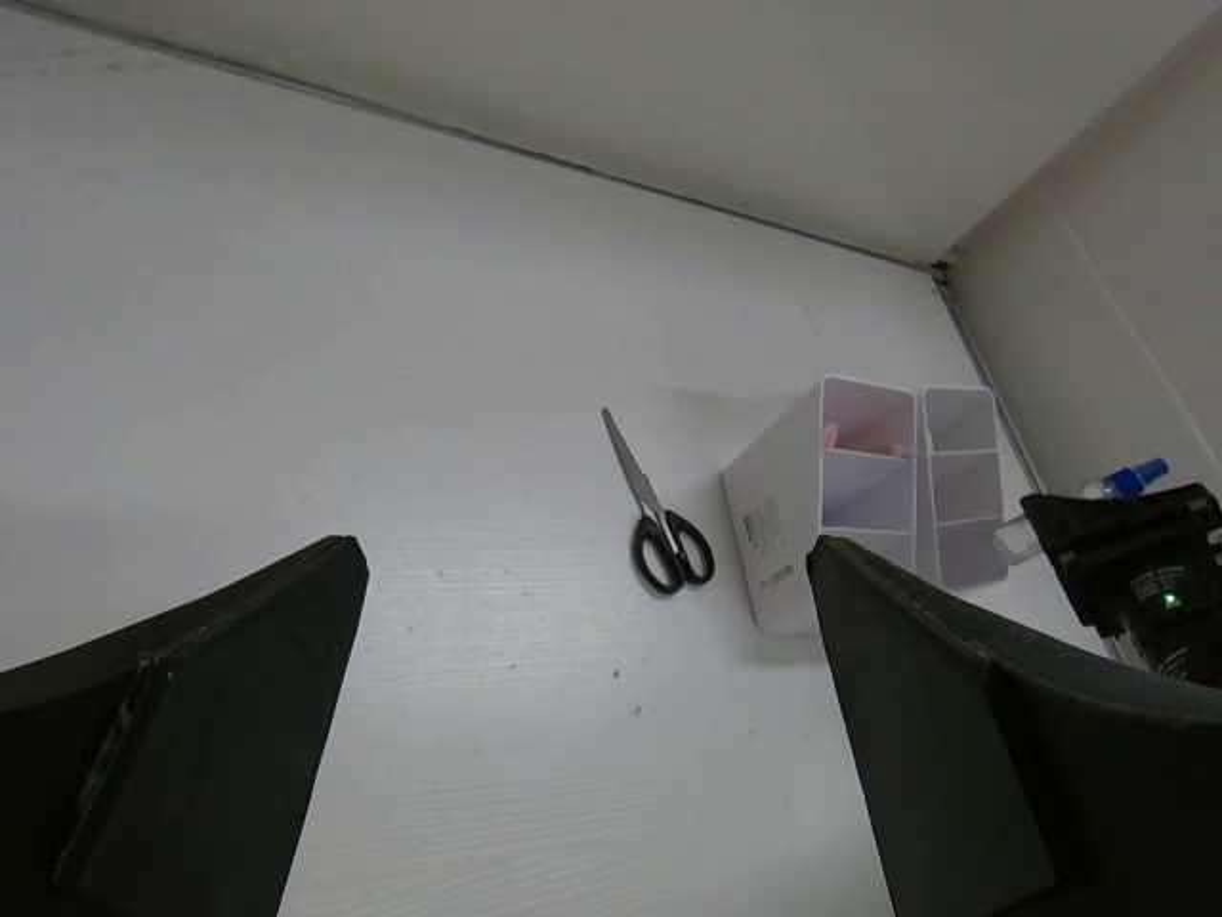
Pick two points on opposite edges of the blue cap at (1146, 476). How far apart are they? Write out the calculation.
Physical size ≈ 3.9 cm
Edge pixels: (1114, 487), (1167, 470)
Size in pixels = sqrt((1167 - 1114)^2 + (487 - 470)^2) = 56 px
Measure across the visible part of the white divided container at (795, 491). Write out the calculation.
Physical size ≈ 13.8 cm
Edge pixels: (730, 506), (915, 506)
Size in pixels = 915 - 730 = 185 px
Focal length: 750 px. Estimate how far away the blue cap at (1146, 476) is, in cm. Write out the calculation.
Depth = focal length * physical size / size in pixels = 750 * 3.9 / 56 = 52.2 cm
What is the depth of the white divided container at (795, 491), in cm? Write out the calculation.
Depth = focal length * physical size / size in pixels = 750 * 13.8 / 185 = 55.9 cm
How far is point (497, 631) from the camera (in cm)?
46.4
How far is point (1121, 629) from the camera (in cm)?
49.0
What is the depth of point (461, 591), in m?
0.465
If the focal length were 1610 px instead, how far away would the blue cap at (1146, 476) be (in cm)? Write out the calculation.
Depth = focal length * physical size / size in pixels = 1610 * 3.9 / 56 = 112.1 cm
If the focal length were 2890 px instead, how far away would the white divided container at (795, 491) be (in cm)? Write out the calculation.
Depth = focal length * physical size / size in pixels = 2890 * 13.8 / 185 = 215.6 cm
